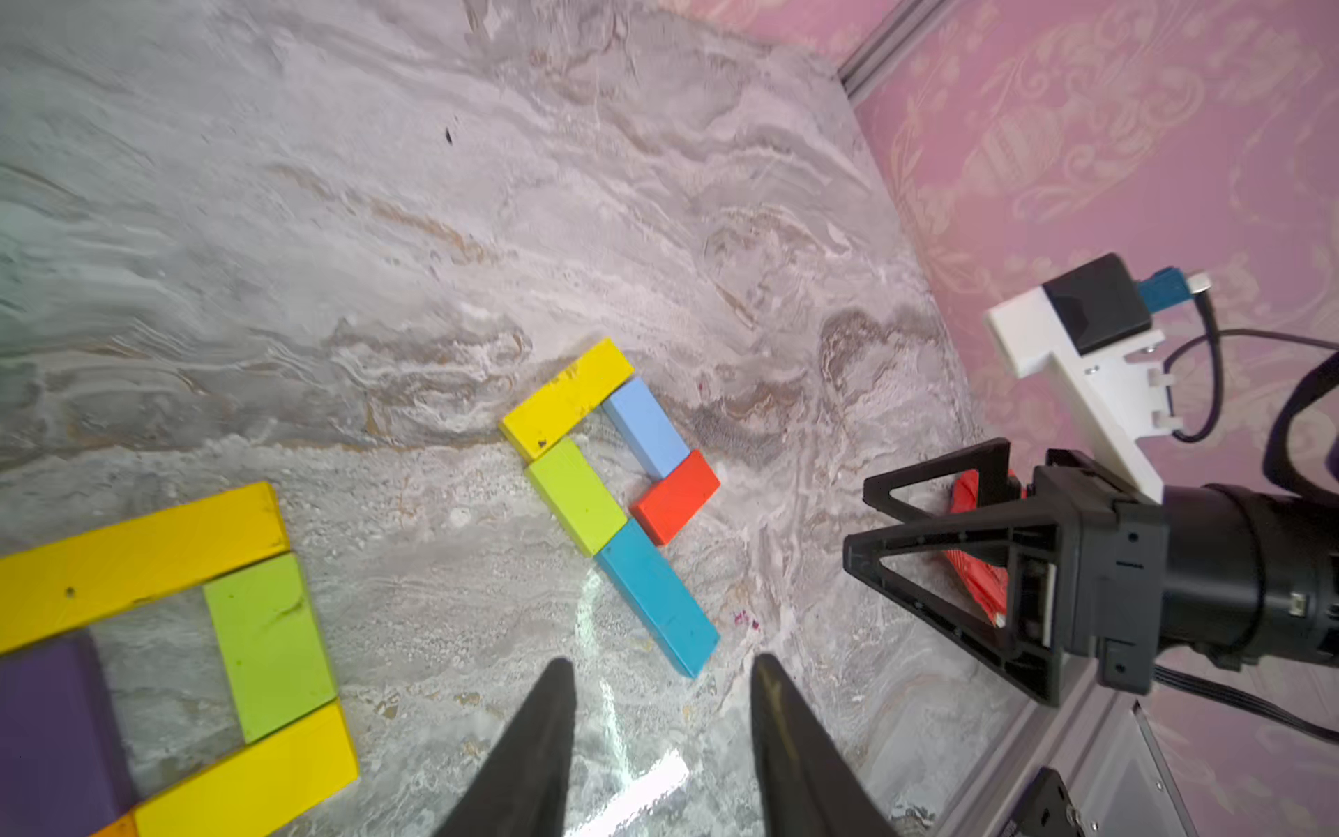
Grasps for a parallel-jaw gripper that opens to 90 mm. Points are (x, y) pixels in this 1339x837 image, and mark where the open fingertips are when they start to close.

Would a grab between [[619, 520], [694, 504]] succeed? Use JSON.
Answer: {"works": false, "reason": "too_narrow"}

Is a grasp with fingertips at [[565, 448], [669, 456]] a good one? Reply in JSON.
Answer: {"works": false, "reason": "too_narrow"}

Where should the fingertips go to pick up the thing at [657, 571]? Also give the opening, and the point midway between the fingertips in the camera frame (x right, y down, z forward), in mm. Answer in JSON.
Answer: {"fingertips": [[625, 486], [688, 538]], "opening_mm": 54, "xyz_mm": [-4, 61, 304]}

